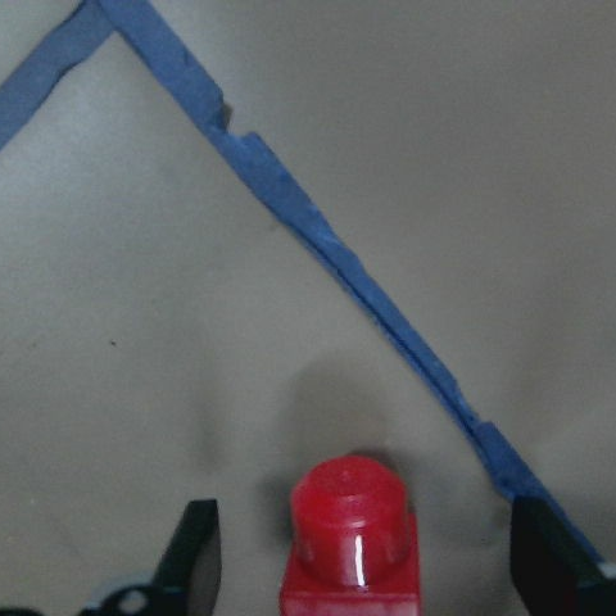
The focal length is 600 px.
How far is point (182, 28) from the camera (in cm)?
13.4
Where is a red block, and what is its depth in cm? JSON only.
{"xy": [356, 557], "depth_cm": 13.0}
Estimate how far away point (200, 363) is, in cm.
15.3
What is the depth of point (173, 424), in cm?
15.8
